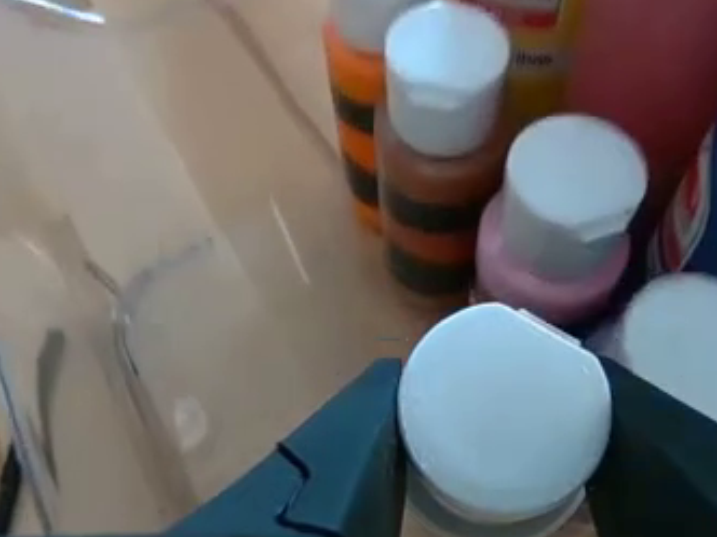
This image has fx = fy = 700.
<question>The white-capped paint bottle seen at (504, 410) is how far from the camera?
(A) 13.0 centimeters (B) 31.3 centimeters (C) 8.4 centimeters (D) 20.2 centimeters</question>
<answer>C</answer>
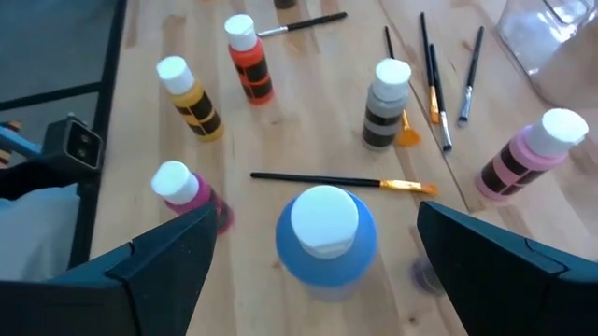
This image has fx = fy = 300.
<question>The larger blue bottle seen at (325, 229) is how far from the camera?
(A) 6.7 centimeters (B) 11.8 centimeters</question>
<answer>B</answer>
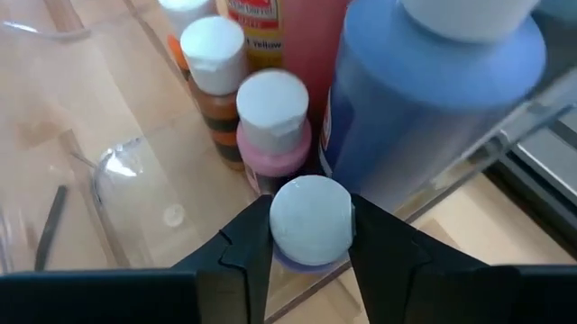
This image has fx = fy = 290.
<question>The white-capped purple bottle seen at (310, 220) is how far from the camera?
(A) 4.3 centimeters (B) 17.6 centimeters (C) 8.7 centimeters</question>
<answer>C</answer>
